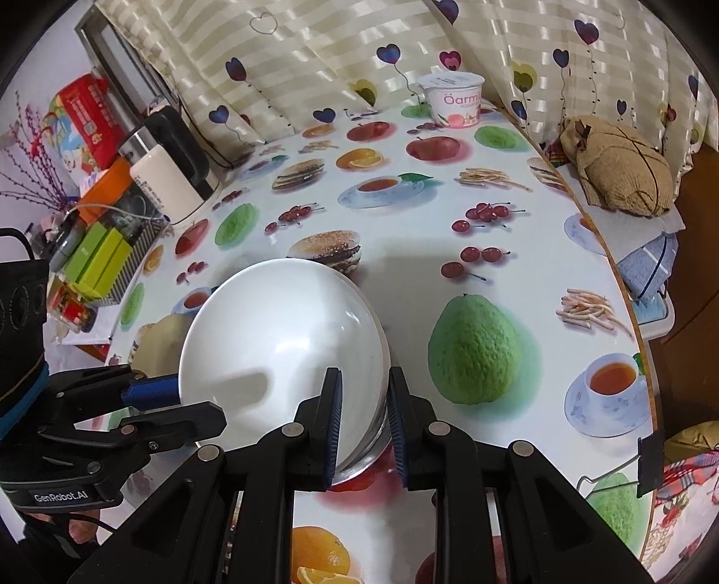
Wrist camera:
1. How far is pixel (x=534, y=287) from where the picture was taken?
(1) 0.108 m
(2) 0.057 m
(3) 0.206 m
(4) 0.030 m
3
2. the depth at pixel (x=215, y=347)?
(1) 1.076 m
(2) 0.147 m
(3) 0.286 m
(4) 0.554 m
2
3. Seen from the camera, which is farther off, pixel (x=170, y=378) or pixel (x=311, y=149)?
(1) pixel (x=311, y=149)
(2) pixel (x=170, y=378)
1
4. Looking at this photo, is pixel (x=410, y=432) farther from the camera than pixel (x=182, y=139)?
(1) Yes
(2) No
2
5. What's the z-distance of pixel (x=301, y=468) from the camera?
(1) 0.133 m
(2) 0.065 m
2
